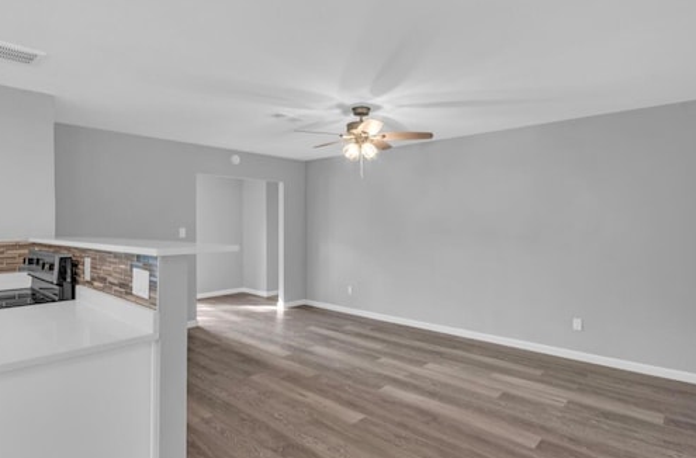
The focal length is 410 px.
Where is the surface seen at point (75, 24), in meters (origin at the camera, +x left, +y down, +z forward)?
(1.47, -1.10, 2.23)

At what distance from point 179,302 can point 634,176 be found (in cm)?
403

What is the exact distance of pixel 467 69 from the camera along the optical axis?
2801mm

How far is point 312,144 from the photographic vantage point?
539 centimetres

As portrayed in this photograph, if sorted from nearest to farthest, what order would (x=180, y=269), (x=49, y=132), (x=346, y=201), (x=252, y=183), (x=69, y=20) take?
(x=180, y=269)
(x=69, y=20)
(x=49, y=132)
(x=346, y=201)
(x=252, y=183)

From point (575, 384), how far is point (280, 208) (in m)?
4.61

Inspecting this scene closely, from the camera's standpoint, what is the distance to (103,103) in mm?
3656

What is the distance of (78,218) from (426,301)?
4126 millimetres

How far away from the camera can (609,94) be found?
11.1 ft

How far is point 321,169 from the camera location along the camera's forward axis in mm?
6571

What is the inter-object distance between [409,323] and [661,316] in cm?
271

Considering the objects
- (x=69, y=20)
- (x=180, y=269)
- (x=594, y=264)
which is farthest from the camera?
(x=594, y=264)

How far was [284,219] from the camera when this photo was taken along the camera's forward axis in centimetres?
657

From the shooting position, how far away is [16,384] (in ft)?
4.57

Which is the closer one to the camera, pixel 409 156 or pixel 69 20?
pixel 69 20

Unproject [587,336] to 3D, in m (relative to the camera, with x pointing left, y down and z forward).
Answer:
(-2.37, 1.07, 4.10)

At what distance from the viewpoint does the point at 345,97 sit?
134 inches

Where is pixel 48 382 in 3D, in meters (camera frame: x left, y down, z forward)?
(1.05, 0.54, 1.47)

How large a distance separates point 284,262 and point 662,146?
4953 mm

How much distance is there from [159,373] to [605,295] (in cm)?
398

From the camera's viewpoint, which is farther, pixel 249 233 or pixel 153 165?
pixel 249 233

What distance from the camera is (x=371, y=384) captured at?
11.7 ft

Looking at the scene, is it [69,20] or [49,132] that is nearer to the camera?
[69,20]
